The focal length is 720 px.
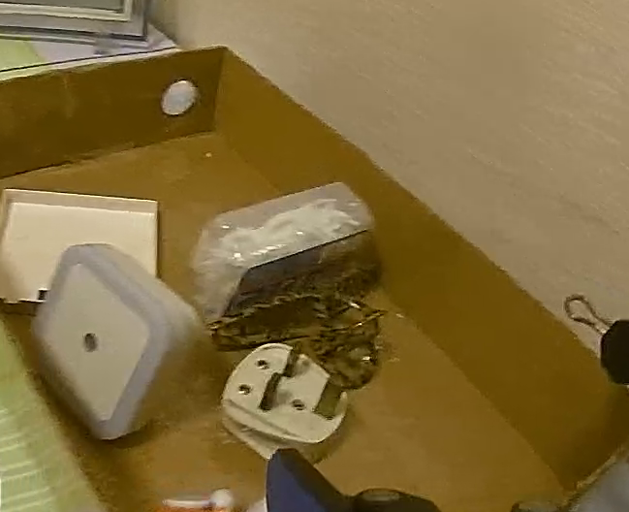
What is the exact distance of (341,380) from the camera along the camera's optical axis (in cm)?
33.5

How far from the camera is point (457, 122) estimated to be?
402mm

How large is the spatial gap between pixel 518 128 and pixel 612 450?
0.17 m

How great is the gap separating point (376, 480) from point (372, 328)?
0.08 metres

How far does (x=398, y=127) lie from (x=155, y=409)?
0.789 ft

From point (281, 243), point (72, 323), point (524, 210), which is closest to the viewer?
point (72, 323)

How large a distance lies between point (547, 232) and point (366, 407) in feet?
0.45

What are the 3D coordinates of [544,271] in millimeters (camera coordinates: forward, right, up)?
(380, 126, -7)

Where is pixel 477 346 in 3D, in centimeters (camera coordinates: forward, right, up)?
(35.3, 8.2, -4.4)

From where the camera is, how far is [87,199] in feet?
1.27

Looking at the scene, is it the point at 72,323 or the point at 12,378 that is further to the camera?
the point at 72,323

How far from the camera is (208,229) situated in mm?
320

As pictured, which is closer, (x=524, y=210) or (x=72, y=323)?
(x=72, y=323)

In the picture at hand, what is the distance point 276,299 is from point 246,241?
1.47 inches

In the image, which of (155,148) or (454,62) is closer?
(454,62)

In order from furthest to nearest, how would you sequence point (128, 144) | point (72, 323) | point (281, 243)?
point (128, 144), point (281, 243), point (72, 323)

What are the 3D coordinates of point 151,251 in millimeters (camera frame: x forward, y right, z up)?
(372, -85, 3)

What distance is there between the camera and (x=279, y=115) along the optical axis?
428 mm

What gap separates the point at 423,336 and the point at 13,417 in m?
0.21

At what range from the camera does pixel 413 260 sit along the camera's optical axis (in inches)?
14.75

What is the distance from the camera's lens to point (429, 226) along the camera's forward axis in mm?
359

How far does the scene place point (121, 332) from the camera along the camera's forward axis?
266mm

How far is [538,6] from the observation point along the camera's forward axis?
0.34 meters
